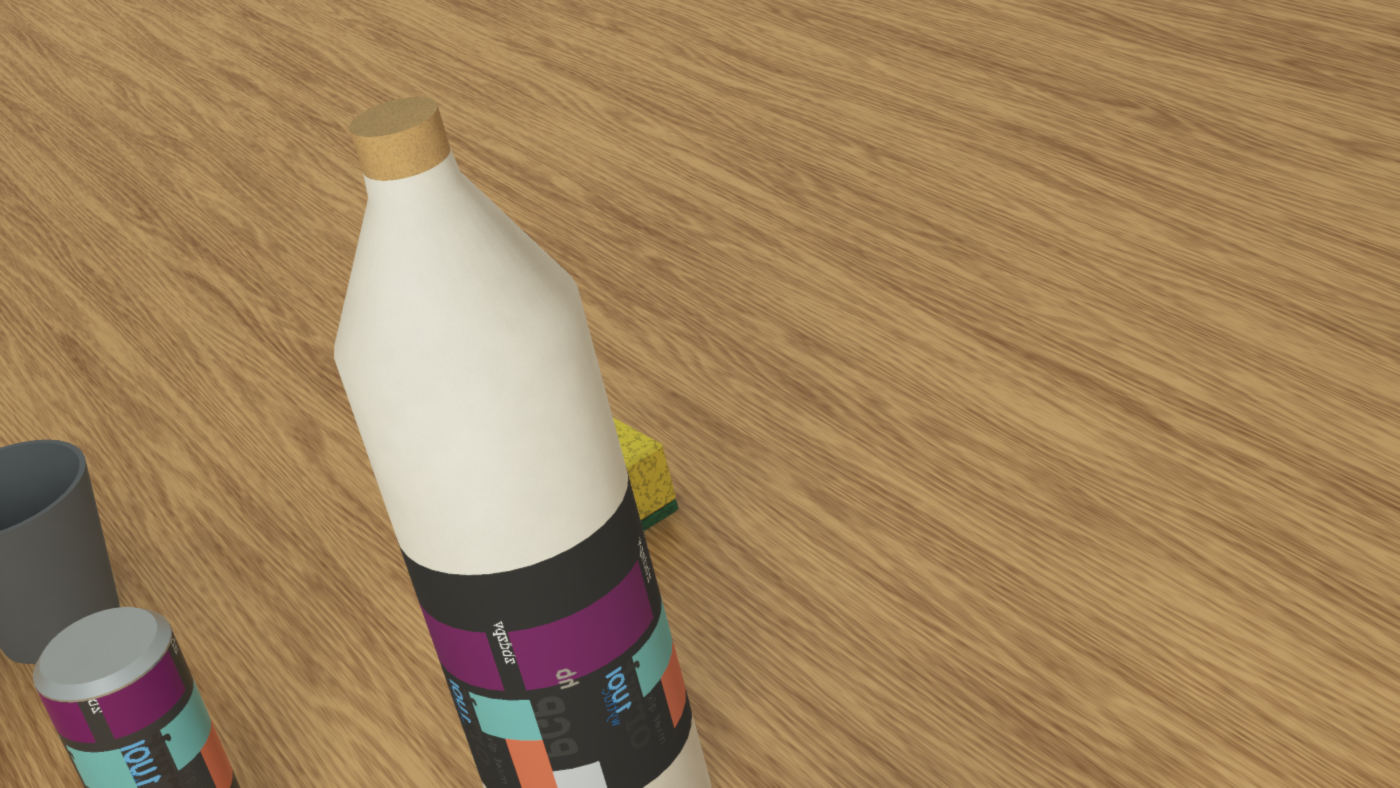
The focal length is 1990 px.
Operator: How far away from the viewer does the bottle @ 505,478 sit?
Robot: 67.7 cm.
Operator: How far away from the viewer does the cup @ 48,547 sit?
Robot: 94.9 cm.
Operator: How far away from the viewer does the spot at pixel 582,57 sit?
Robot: 153.7 cm.
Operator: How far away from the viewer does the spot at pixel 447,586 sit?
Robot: 70.7 cm.
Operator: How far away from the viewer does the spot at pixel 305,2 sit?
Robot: 179.3 cm.
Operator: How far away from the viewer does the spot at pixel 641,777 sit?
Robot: 75.6 cm.
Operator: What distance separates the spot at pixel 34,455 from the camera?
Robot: 100.4 cm.
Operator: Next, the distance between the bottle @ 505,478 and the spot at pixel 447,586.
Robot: 5.5 cm.
